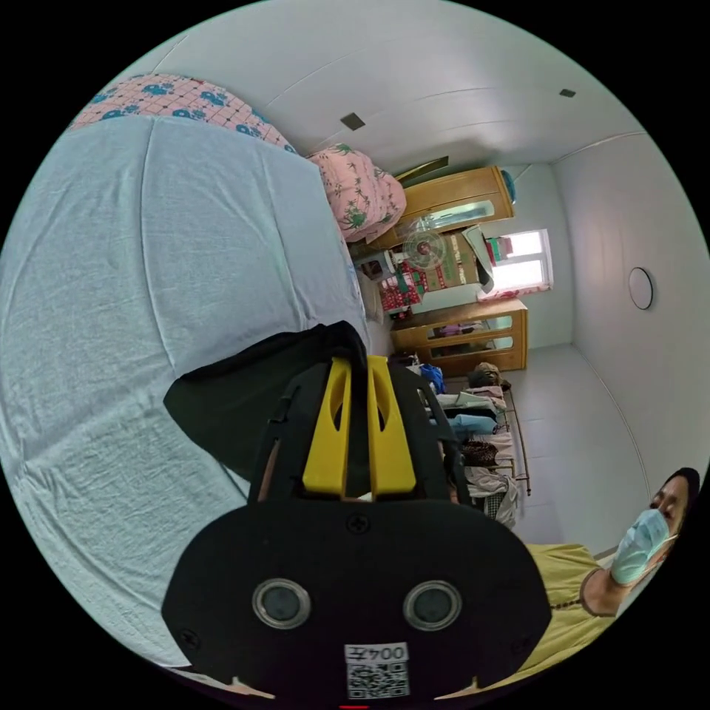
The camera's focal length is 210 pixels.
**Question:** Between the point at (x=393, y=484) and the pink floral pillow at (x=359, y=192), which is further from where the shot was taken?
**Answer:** The pink floral pillow at (x=359, y=192)

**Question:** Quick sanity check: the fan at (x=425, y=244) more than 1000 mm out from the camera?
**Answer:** Yes

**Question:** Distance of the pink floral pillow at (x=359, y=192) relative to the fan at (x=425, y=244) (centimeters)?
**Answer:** 118.2 cm

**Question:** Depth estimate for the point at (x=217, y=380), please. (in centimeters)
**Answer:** 27.1 cm

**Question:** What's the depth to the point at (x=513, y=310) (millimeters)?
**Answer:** 2304 mm

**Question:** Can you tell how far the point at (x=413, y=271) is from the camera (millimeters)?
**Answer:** 2436 mm

